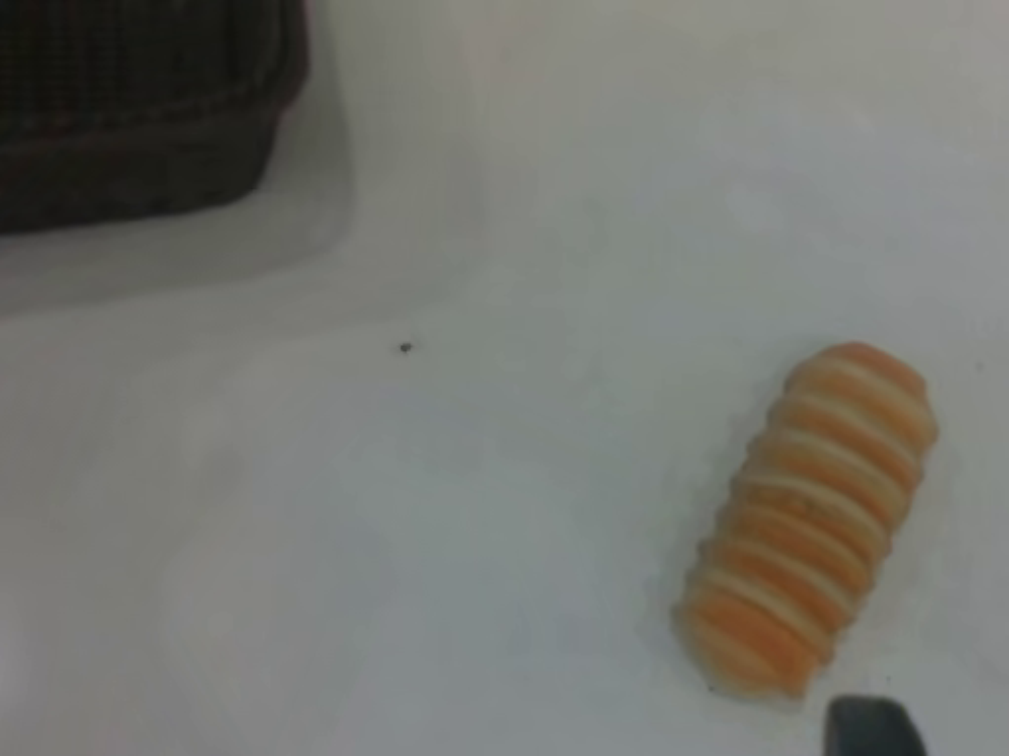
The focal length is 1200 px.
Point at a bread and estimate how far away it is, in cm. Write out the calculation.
Pixel: (808, 526)
Edges: (730, 484), (883, 558)
Apparent size = sqrt((883 - 730)^2 + (558 - 484)^2) = 170 px
Real size: about 6.1 cm
Distance from the camera = focal length * real size / apparent size = 1200 * 6.1 / 170 = 43.1 cm
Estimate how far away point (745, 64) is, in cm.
57.2
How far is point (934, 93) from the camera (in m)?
0.568
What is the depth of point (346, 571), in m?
0.454
